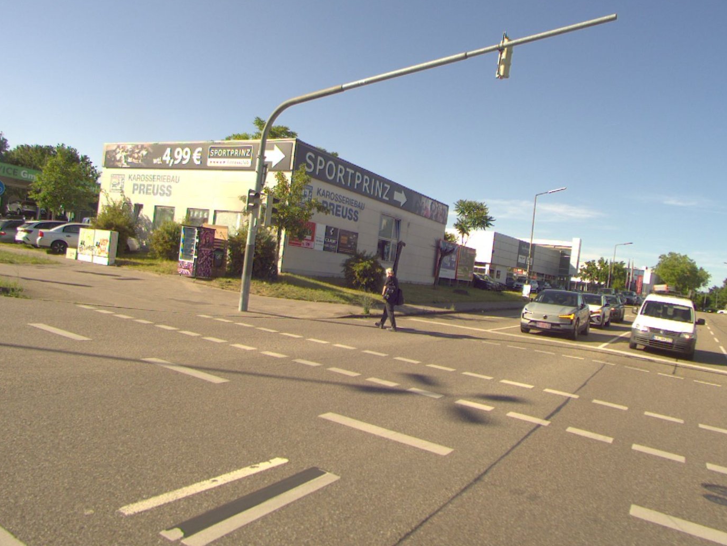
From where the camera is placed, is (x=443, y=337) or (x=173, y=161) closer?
(x=443, y=337)

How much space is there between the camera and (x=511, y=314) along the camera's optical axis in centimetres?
2825

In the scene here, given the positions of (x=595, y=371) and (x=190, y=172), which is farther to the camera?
(x=190, y=172)

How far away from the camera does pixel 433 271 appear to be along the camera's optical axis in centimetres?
3865

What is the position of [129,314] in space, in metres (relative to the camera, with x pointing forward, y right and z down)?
(11.75, -5.23, 0.89)

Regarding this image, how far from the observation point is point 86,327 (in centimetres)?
927

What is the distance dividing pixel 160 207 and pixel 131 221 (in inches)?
97.1

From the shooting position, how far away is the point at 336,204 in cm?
2744

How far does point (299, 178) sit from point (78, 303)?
10.7 metres

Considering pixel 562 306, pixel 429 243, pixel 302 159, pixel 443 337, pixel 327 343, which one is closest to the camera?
pixel 327 343

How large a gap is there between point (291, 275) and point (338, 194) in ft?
18.5

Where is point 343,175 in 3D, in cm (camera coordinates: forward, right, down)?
(2741, -104, -491)

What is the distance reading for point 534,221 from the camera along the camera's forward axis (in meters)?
42.4

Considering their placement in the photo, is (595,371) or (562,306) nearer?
(595,371)

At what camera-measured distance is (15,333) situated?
7798mm

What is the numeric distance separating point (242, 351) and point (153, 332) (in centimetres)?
214

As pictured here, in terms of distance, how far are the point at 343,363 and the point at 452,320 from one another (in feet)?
39.8

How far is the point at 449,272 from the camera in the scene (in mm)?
40550

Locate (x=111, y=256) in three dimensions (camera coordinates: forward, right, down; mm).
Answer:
(22440, -10774, -679)

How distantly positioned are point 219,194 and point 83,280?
10383mm

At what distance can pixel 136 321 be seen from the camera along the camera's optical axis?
35.2ft

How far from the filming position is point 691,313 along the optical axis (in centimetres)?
1699

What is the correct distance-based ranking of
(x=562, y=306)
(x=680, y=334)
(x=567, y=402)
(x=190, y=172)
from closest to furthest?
1. (x=567, y=402)
2. (x=680, y=334)
3. (x=562, y=306)
4. (x=190, y=172)
